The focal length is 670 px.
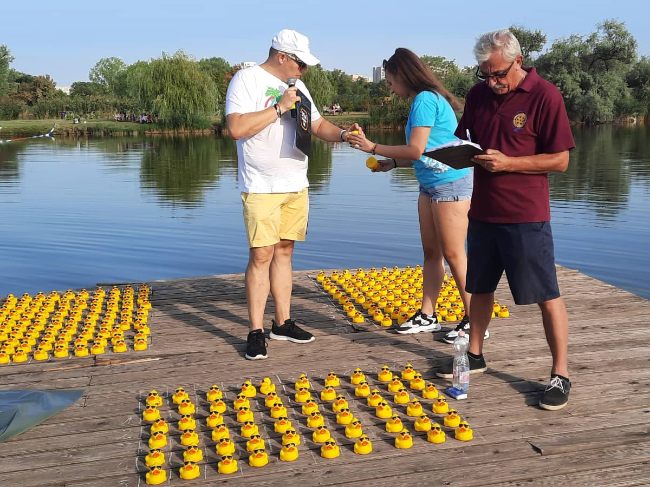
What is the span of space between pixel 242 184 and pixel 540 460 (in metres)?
2.46

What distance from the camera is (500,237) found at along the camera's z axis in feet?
11.9

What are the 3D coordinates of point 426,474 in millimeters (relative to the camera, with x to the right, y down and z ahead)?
(466, 1060, 3060)

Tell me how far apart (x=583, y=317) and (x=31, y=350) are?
404 centimetres

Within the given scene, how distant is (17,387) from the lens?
4136 mm

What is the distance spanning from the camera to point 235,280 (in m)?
6.69

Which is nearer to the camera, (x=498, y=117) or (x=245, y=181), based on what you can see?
(x=498, y=117)

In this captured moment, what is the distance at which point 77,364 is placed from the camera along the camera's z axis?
14.7 ft

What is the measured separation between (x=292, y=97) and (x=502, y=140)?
54.6 inches

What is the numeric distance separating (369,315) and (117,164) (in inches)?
912

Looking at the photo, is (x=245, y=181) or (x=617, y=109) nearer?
(x=245, y=181)

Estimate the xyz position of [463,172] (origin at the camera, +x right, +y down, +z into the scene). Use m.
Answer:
(0.93, -0.48, 4.48)

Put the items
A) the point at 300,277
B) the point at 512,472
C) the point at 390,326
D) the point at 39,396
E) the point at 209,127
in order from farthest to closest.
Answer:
the point at 209,127 → the point at 300,277 → the point at 390,326 → the point at 39,396 → the point at 512,472

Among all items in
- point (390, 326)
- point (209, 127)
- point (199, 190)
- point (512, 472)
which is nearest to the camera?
point (512, 472)

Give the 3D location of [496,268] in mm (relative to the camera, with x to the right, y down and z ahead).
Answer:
(975, 140, 3780)

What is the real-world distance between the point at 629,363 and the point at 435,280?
4.64 ft

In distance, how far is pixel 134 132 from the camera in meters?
48.2

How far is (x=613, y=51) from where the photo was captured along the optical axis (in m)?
48.8

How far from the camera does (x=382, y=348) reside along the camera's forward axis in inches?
182

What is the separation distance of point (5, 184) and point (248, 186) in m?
18.4

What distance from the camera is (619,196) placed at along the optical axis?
1573cm

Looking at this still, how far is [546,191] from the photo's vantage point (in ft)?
11.8
